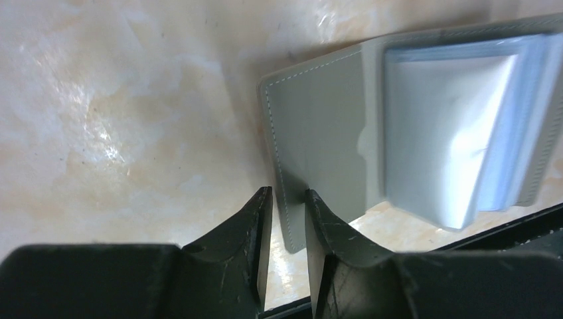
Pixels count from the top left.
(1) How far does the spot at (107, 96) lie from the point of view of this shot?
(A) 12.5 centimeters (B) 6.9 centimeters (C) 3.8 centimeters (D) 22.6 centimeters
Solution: A
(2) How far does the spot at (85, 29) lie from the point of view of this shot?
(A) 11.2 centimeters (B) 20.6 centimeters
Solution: A
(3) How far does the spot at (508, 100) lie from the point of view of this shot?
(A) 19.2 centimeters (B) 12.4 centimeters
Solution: B
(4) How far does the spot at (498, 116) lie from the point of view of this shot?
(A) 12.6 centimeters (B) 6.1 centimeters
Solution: A
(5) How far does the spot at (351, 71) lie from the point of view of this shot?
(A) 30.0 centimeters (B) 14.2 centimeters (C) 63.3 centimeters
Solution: B
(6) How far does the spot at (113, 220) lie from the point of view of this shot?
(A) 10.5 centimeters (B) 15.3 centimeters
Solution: B
